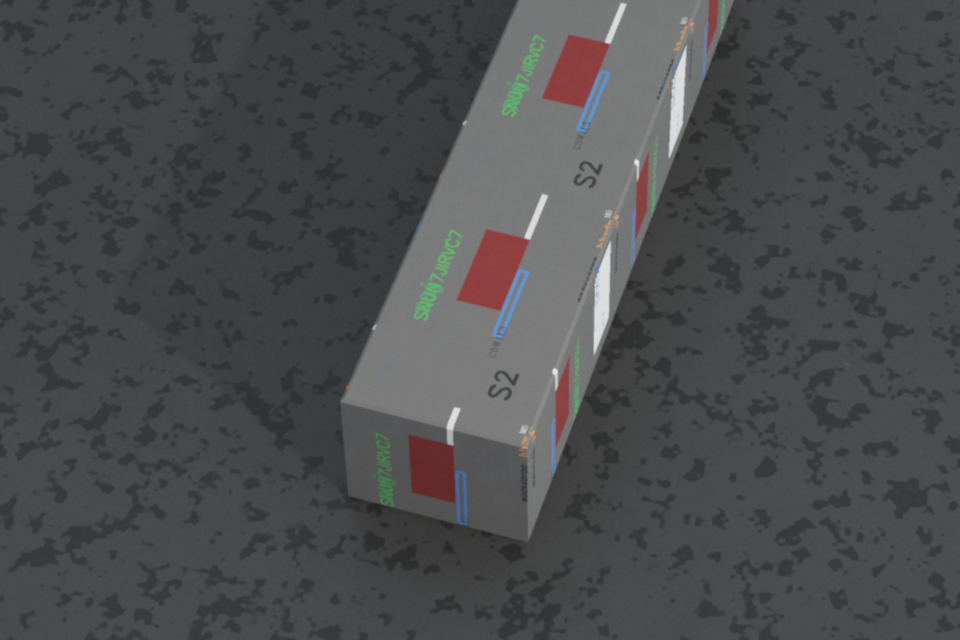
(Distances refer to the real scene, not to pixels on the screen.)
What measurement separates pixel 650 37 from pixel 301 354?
0.381 ft

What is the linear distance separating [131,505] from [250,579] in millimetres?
36

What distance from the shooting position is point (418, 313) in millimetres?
701

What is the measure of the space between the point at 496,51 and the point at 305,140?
6.2 centimetres

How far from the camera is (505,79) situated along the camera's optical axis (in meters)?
0.747

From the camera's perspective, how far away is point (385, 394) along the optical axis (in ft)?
2.253

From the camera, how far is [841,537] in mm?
706

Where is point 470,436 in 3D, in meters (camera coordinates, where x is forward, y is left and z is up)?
(0.681, 0.002, -0.026)

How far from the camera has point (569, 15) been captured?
0.760 meters

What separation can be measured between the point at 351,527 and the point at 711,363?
0.320ft

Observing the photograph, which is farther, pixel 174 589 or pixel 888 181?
pixel 888 181

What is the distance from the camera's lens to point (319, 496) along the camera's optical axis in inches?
28.19

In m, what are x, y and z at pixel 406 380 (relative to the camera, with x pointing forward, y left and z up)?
(0.689, 0.017, -0.014)

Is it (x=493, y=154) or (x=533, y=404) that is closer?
(x=533, y=404)

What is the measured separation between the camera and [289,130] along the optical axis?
0.789m

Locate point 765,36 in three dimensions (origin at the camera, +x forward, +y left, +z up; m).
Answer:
(0.807, -0.075, 0.075)

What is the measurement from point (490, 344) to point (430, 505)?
4.1 cm

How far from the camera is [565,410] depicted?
713mm

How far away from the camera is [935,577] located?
2.294 ft

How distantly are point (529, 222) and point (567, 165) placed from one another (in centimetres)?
2.0

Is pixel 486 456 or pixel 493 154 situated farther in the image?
pixel 493 154
